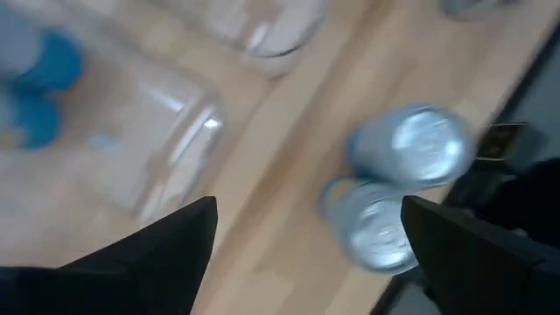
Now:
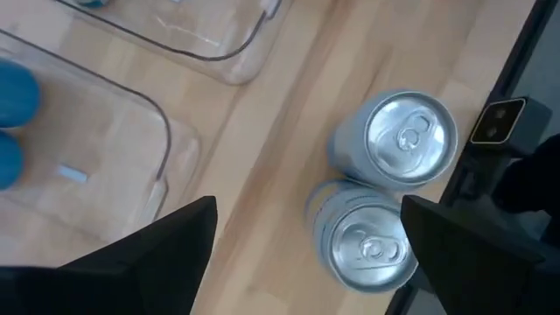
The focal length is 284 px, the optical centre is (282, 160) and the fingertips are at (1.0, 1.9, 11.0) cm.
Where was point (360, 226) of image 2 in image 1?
[378, 216]
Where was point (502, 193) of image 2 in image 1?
[493, 206]
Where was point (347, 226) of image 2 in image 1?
[368, 214]
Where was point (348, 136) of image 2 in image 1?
[375, 137]
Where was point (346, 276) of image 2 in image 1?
[361, 258]
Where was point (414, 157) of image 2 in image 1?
[431, 162]
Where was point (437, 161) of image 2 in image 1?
[449, 168]
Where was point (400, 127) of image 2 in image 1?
[423, 135]
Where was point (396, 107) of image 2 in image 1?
[422, 118]
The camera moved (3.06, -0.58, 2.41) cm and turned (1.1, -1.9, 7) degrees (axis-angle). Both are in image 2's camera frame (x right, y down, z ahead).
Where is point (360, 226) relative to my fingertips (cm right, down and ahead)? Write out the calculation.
In image 1: (378, 216)
Lens distortion: small
Corrected for the turn = (378, 216) rotated by (-1.1, 1.9, -7) degrees = (396, 209)
Parallax in x = 396 − 360 = 36 px
Pixels from centre = 396 − 282 = 114 px
Depth = (focal length × move right − pixels from centre × move ahead) ÷ parallax = (284 × 3.06 − 114 × 2.41) ÷ 36 = (869.04 − 274.74) ÷ 36 = 594.3 ÷ 36 = 16.5 cm
Right of the camera = (x − centre x) × depth ÷ focal length = (360 − 282) × 16.5 ÷ 284 = 4.5 cm
Down from the camera = (y − centre y) × depth ÷ focal length = (226 − 160) × 16.5 ÷ 284 = 3.8 cm
From the fingertips = (right, down, depth) − fingertips = (4.5, 3.8, 16.5) − (1.0, 1.9, 11.0) = (3.5, 1.9, 5.5) cm
Between the fingers? no
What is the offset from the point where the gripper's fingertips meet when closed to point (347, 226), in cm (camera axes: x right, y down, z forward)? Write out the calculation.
In image 1: (368, 214)
Lens distortion: small
Corrected for the turn = (368, 214) rotated by (-1.1, 1.9, -7) degrees = (385, 209)
Parallax in x = 385 − 347 = 38 px
Pixels from centre = 385 − 282 = 103 px
Depth = (focal length × move right − pixels from centre × move ahead) ÷ parallax = (284 × 3.06 − 103 × 2.41) ÷ 38 = (869.04 − 248.23) ÷ 38 = 620.81 ÷ 38 = 16.3 cm
Right of the camera = (x − centre x) × depth ÷ focal length = (347 − 282) × 16.3 ÷ 284 = 3.7 cm
Down from the camera = (y − centre y) × depth ÷ focal length = (226 − 160) × 16.3 ÷ 284 = 3.8 cm
From the fingertips = (right, down, depth) − fingertips = (3.7, 3.8, 16.3) − (1.0, 1.9, 11.0) = (2.7, 1.9, 5.3) cm
Between the fingers? no
